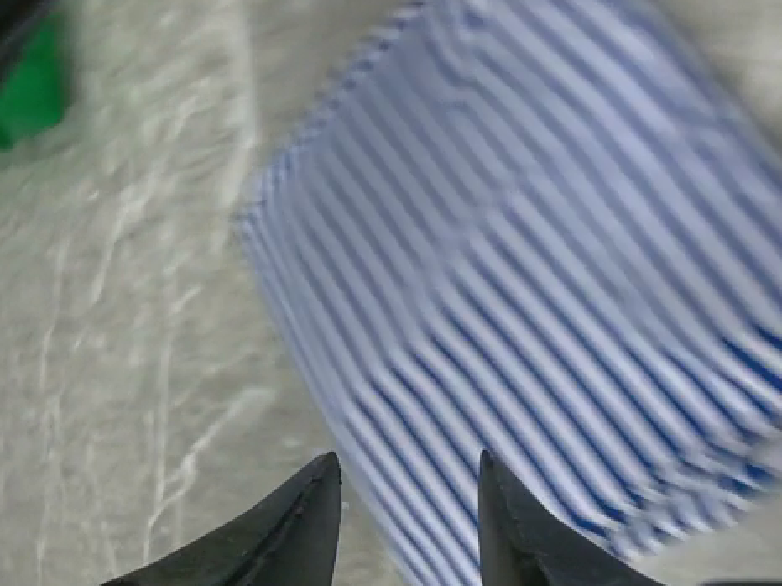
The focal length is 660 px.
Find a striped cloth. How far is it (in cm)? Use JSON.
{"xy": [529, 244], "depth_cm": 25.5}
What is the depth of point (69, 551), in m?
0.496
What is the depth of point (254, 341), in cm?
34.8
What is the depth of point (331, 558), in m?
0.139
